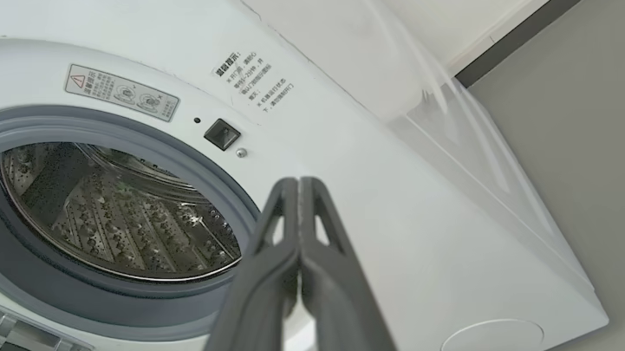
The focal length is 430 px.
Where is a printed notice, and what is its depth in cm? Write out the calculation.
Position in the image: (89, 82)
Opposite edges: (68, 76), (175, 108)
Size in pixels = √((175 - 68)² + (108 - 76)²) = 112 px
True size ≈ 8.0 cm
Distance = focal length · true size / size in pixels = 430 · 8.0 / 112 = 30.7 cm
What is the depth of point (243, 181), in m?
0.369
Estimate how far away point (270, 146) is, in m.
0.342
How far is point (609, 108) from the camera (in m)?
0.631
